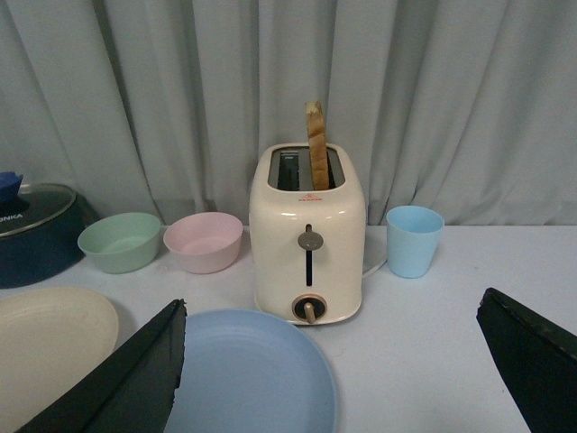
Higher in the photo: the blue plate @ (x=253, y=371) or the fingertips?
the fingertips
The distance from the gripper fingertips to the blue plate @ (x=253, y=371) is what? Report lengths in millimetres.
313 millimetres
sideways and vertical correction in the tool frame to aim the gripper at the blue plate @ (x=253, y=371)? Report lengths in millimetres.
left by 46 millimetres, down by 257 millimetres
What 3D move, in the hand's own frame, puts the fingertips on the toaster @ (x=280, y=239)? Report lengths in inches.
left by 0.7 inches, down by 5.2 inches, forward by 9.2 inches
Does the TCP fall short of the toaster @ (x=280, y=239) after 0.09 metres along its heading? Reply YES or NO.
YES
